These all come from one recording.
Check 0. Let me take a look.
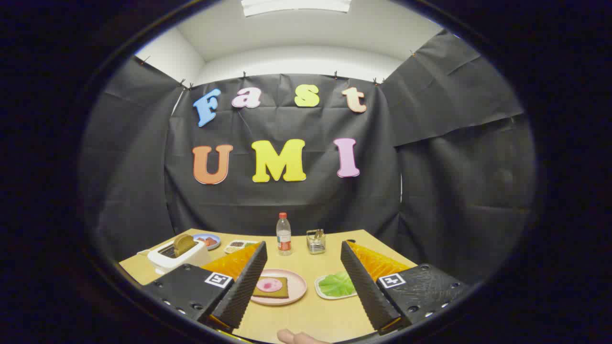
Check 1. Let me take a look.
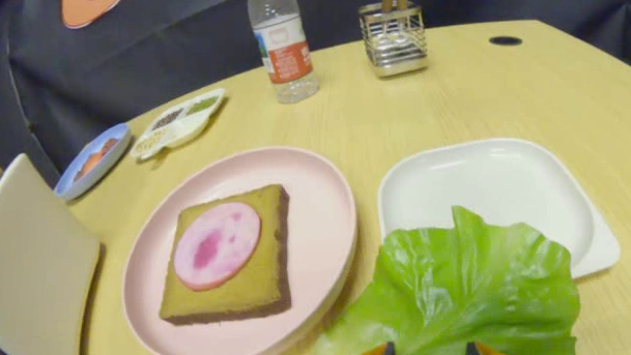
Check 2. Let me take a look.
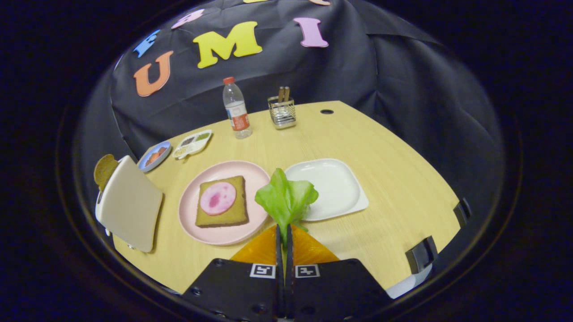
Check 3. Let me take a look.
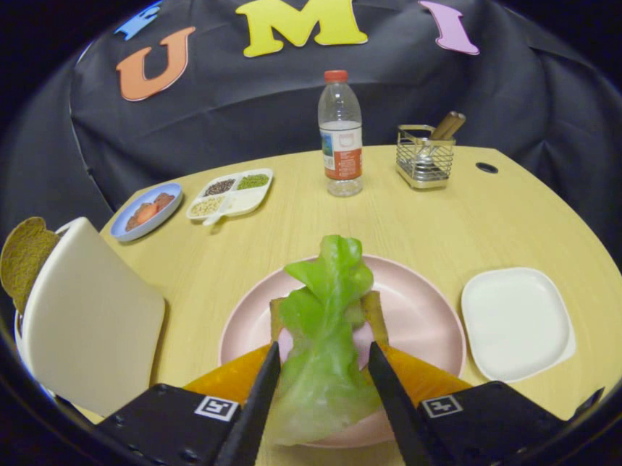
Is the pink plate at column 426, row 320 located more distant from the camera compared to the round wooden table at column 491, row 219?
No
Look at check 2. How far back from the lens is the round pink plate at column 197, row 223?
200 millimetres
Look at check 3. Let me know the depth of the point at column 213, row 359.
183 millimetres
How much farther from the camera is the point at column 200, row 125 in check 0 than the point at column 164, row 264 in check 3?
567 millimetres
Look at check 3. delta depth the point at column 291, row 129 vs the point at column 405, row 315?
443 millimetres
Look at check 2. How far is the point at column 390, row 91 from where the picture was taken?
601 millimetres
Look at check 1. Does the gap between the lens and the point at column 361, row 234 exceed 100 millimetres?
Yes
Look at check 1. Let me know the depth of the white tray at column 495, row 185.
215 millimetres
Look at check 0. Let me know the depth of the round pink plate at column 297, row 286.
355 millimetres
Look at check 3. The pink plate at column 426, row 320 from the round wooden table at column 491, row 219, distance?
238 millimetres
